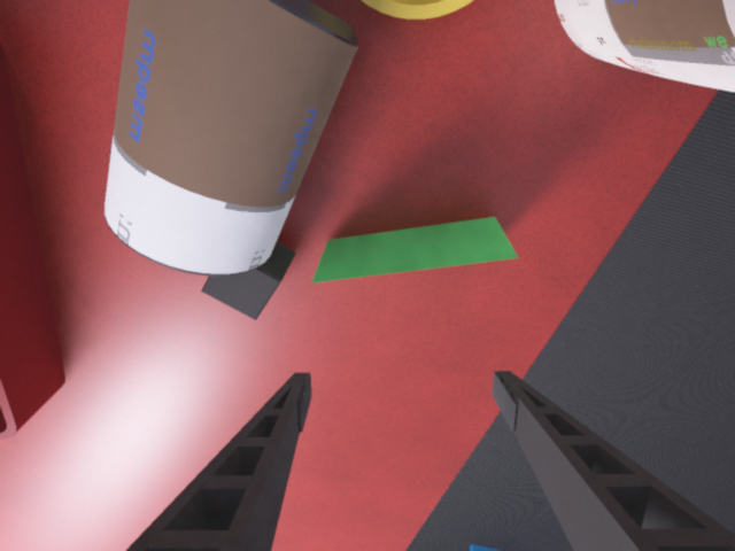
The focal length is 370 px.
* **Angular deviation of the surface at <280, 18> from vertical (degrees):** 63
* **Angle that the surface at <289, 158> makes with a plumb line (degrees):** 30
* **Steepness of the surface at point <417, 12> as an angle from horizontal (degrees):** 0
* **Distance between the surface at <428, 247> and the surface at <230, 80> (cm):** 11
